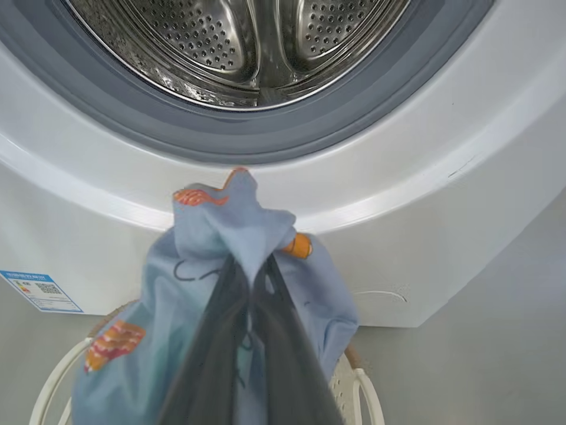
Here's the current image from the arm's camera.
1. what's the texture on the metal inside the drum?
Rows of small round holes
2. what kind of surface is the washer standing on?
It's standing on a plain grey floor.
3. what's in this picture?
A dark gripper holds a light blue cloth with orange patches in front of an open white front-load washing machine, with a pale basket below.
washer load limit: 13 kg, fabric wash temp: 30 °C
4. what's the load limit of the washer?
13 kg
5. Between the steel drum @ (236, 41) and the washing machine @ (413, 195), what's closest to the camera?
the washing machine
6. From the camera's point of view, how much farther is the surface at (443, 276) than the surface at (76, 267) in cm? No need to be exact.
about 5 centimeters
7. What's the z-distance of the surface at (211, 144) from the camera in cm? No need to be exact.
about 23 centimeters
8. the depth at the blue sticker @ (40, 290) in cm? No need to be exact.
about 34 centimeters
